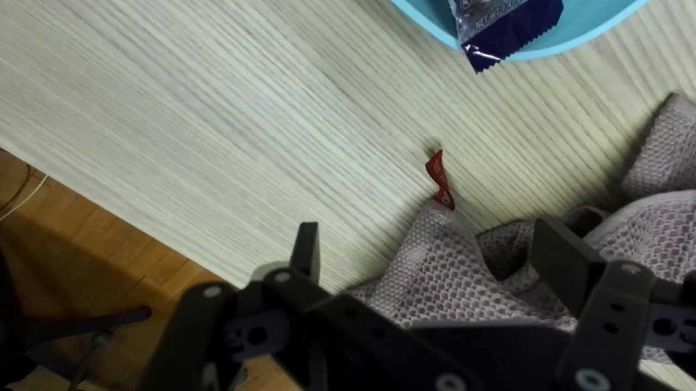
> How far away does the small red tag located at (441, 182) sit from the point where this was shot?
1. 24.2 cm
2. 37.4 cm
1. 24.2 cm
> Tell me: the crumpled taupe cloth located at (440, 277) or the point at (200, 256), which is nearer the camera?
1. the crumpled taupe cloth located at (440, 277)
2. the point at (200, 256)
1. the crumpled taupe cloth located at (440, 277)
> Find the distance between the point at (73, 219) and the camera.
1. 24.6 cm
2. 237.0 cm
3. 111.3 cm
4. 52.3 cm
3. 111.3 cm
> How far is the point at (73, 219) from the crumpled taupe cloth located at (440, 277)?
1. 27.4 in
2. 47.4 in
2. 47.4 in
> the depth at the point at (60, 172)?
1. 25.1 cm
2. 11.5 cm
1. 25.1 cm
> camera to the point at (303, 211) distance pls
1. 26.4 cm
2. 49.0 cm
1. 26.4 cm
